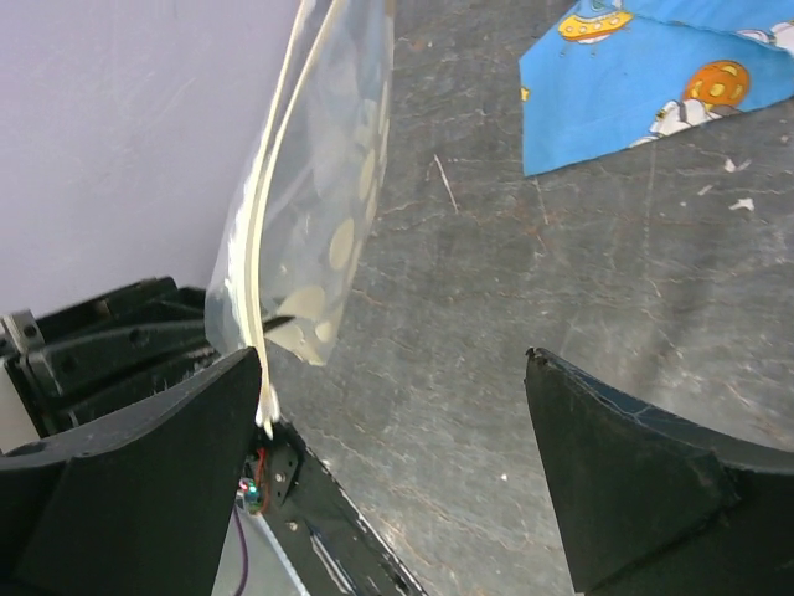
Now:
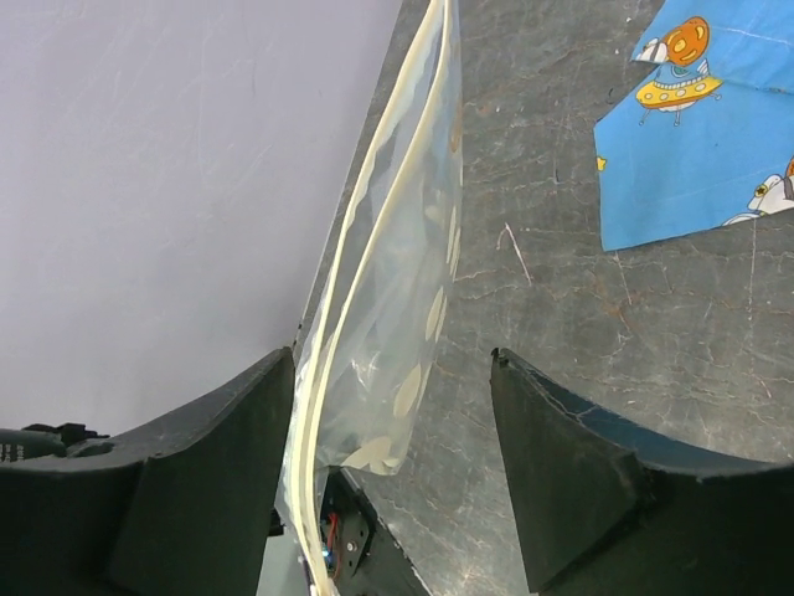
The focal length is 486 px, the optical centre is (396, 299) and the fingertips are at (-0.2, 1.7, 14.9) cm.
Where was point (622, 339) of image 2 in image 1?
[538, 256]
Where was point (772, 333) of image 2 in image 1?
[663, 241]
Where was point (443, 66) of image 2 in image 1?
out of view
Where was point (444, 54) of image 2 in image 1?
out of view
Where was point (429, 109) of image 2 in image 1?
out of view
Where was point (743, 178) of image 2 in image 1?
[647, 104]
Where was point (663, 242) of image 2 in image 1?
[576, 165]
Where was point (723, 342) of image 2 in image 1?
[624, 251]
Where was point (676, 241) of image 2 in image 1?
[588, 164]
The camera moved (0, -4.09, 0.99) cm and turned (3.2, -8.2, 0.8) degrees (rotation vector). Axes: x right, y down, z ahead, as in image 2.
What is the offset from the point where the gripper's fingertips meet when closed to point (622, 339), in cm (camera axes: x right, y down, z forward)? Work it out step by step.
Same point in image 1: (538, 256)
Lens distortion: small
Corrected for the turn = (538, 256) rotated by (-3.2, 8.2, -0.8) degrees = (616, 279)
Shift in y = 279 - 339 = -60 px
Pixels from centre = 279 - 299 = -20 px
Depth = (focal length * move down - pixels from centre * move ahead) / shift = (486 * (-4.09) - (-20) * 0.99) / (-60) = (-1987.74 - (-19.8)) / (-60) = -1967.94 / (-60) = 32.8 cm
Right of the camera = (x - centre x) * depth / focal length = (622 - 396) * 32.8 / 486 = 15.3 cm
Down from the camera = (y - centre y) * depth / focal length = (339 - 299) * 32.8 / 486 = 2.7 cm
Offset = (right, down, depth) - fingertips = (15.3, 2.7, 32.8) - (-0.2, 1.7, 14.9) = (15.5, 1.0, 17.9) cm
Between the fingers? no
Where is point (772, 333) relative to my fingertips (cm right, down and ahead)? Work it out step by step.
Same point in image 1: (663, 241)
Lens distortion: small
Corrected for the turn = (663, 241) rotated by (-3.2, 8.2, -0.8) degrees = (759, 260)
Shift in y = 260 - 333 = -73 px
Pixels from centre = 260 - 299 = -39 px
Depth = (focal length * move down - pixels from centre * move ahead) / shift = (486 * (-4.09) - (-39) * 0.99) / (-73) = (-1987.74 - (-38.61)) / (-73) = -1949.13 / (-73) = 26.7 cm
Right of the camera: about 20.9 cm
Down from the camera: about 1.9 cm
Offset = (right, down, depth) - fingertips = (20.9, 1.9, 26.7) - (-0.2, 1.7, 14.9) = (21.1, 0.2, 11.8) cm
Between the fingers? no
